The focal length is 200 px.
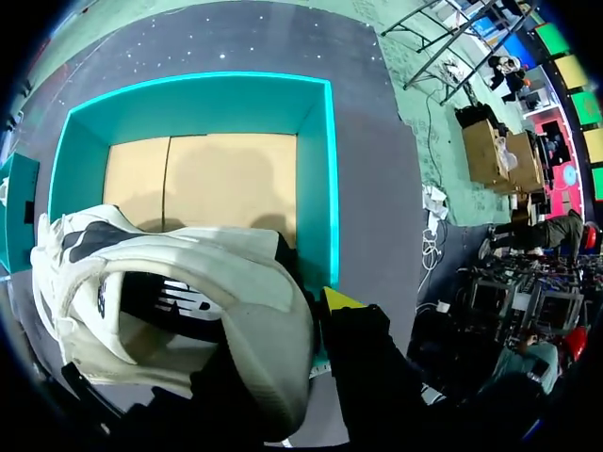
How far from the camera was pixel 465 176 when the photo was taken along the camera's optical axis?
4.982 feet

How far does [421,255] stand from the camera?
0.377 m

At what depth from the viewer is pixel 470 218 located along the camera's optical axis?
153.0 cm

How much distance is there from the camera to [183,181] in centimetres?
25.6

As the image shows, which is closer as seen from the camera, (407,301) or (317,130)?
(317,130)

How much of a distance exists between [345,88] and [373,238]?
127.5 cm

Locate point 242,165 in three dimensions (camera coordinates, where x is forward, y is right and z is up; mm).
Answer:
(280, -94, 77)

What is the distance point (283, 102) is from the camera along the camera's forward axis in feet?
0.683

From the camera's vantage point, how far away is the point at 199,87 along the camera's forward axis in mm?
157

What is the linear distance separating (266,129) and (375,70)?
165.4 cm

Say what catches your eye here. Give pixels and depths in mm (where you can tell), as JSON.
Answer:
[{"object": "white shoe", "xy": [179, 283]}, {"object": "shoebox", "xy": [316, 170], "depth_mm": 208}]

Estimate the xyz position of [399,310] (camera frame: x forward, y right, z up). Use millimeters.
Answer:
(358, 201, -199)

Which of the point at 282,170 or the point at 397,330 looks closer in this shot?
the point at 282,170

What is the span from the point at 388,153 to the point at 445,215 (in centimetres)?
123.9

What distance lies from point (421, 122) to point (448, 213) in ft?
2.668

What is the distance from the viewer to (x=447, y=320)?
1.397m

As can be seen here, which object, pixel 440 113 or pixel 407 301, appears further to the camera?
pixel 440 113

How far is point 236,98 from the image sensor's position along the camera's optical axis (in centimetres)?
19.1
